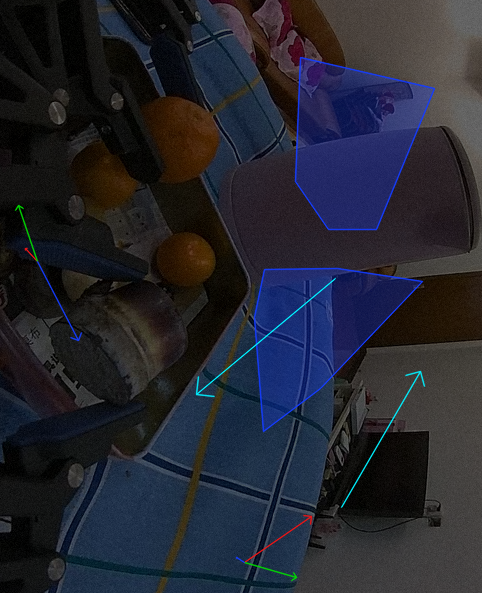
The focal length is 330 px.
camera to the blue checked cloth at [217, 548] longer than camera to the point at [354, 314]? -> nope
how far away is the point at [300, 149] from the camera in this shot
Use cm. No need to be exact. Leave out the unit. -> 30
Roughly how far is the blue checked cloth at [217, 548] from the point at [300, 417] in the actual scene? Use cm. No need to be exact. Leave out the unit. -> 14
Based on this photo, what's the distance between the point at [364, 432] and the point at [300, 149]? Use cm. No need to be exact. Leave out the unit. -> 209
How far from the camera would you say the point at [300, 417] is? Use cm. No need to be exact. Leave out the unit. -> 28
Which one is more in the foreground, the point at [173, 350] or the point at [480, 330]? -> point at [173, 350]
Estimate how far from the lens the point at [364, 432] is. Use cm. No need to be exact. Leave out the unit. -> 194
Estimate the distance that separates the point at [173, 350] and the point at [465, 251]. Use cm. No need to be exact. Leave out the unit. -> 25
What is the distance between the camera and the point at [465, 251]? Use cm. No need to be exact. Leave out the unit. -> 23
